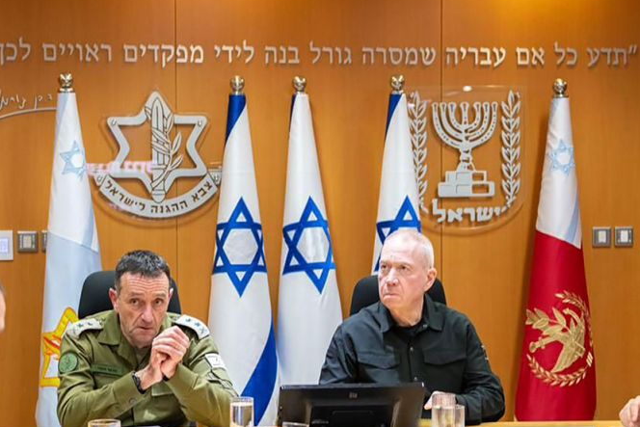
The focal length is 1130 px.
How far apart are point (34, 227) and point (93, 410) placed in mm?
2217

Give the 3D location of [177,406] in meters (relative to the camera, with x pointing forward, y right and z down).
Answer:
(3.86, -0.49, 0.67)

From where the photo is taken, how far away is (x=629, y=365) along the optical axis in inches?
247

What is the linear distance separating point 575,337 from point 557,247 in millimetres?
490

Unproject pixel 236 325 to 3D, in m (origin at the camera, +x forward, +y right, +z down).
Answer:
(5.61, -0.42, 0.56)

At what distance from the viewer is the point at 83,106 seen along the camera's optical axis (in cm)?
573

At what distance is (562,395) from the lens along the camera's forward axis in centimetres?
594

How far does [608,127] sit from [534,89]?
47cm

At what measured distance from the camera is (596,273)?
20.4 ft

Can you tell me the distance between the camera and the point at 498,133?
6.10 m

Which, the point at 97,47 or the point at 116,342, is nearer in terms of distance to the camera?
the point at 116,342

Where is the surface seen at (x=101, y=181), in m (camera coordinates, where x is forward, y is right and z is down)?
(5.71, -1.11, -0.16)

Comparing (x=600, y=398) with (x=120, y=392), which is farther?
(x=600, y=398)

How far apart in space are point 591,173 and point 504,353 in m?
1.08

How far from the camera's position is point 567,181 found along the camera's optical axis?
5.97m

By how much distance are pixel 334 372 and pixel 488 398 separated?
0.55m

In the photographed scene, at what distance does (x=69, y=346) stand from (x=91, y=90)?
84.2 inches

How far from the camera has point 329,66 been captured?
5995mm

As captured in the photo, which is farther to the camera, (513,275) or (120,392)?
(513,275)

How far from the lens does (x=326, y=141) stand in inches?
236

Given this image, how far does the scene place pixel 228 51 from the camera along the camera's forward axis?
19.3 feet
